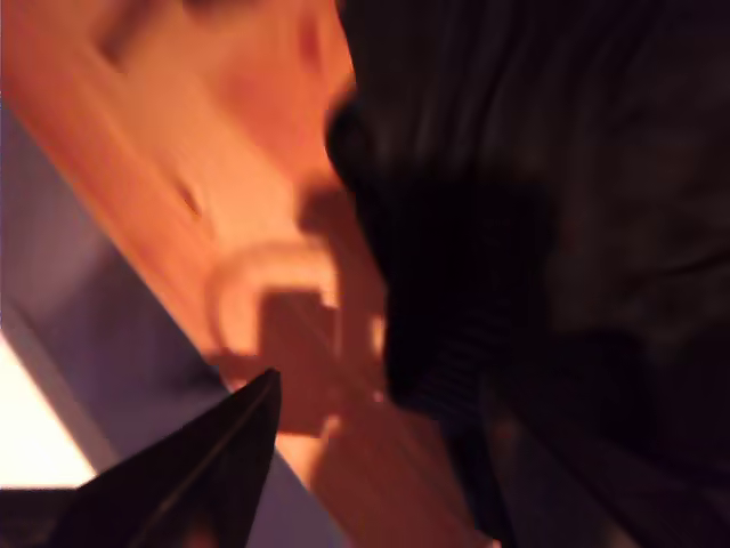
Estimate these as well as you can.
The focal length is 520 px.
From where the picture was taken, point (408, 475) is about 22.9 cm away.
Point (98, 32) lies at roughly 30.4 cm from the camera.
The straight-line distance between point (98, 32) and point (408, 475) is 29.9 cm.
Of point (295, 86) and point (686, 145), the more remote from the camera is point (295, 86).
